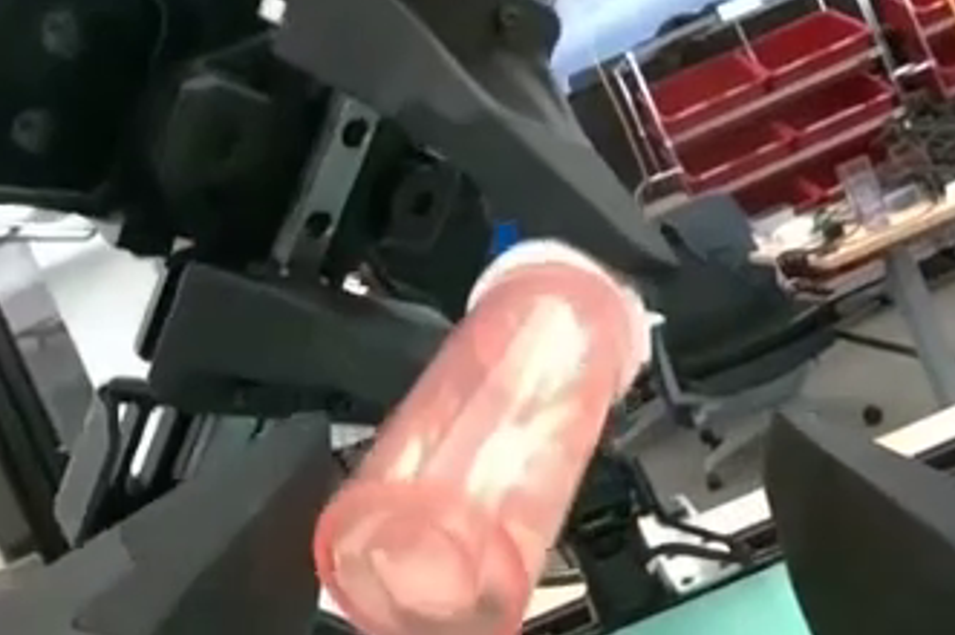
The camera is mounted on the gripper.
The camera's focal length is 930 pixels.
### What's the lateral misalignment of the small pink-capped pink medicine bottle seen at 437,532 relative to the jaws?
Left: 1.2cm.

